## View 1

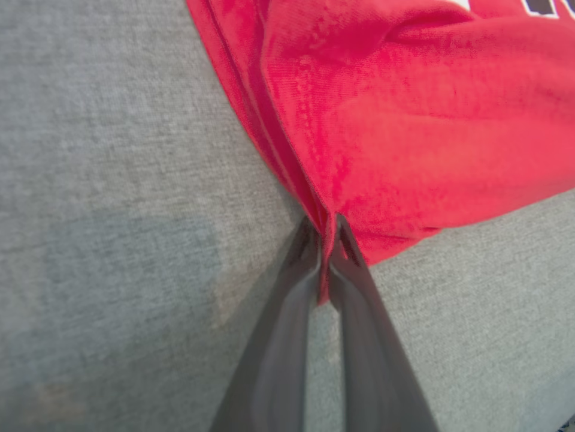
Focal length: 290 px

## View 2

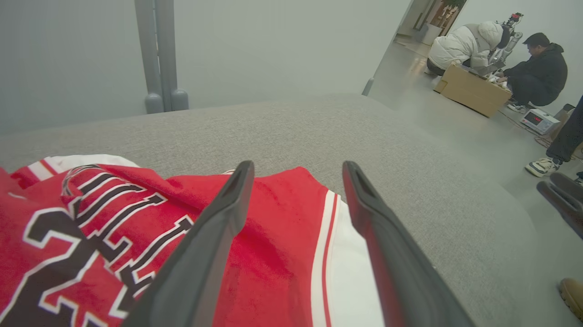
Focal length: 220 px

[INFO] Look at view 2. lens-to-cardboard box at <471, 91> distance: 2014 millimetres
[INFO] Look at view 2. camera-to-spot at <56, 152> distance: 220 millimetres
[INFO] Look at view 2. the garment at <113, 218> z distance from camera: 145 millimetres
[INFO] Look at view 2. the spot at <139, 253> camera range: 140 millimetres
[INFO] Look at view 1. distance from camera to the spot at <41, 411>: 76 millimetres
